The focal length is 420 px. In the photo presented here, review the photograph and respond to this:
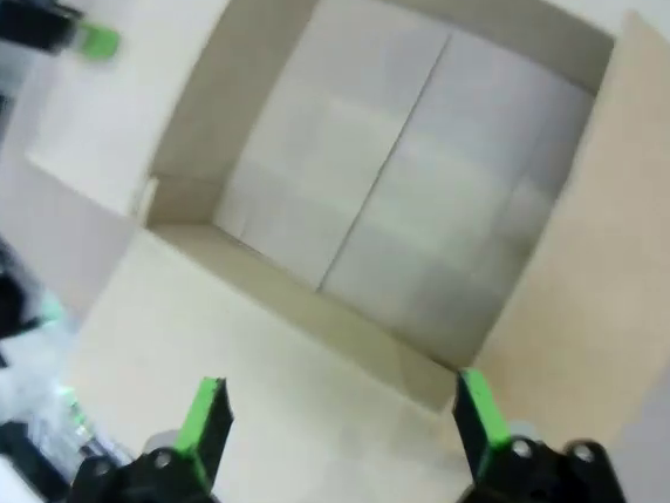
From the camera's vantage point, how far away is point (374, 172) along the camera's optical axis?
333 mm

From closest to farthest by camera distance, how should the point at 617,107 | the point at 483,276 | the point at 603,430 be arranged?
1. the point at 617,107
2. the point at 603,430
3. the point at 483,276

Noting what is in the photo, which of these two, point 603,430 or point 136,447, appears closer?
point 603,430

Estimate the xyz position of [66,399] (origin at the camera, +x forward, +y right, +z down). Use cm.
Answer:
(51.1, -40.0, 21.7)

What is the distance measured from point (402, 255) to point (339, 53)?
0.18 meters

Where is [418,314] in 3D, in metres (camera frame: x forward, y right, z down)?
(0.330, 0.067, 0.050)

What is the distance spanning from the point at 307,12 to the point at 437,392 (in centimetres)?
32.3

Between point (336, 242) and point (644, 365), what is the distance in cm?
24.5

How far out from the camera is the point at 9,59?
5.860 feet

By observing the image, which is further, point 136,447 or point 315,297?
point 315,297

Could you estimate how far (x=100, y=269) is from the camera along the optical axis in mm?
433

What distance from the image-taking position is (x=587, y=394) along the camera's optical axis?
187 millimetres

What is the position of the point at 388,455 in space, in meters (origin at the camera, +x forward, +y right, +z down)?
(0.230, 0.032, 0.121)

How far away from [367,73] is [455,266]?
0.17 metres

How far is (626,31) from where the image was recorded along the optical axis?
0.15m

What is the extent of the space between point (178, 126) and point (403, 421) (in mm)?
248

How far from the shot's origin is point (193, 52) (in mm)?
255

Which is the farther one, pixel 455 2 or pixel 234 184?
pixel 234 184

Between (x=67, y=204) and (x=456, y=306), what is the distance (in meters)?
0.46

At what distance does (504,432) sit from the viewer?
0.326ft

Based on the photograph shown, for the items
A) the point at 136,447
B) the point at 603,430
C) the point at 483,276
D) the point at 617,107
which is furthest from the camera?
the point at 483,276

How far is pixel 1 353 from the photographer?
474mm

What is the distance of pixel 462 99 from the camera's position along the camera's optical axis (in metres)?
0.31
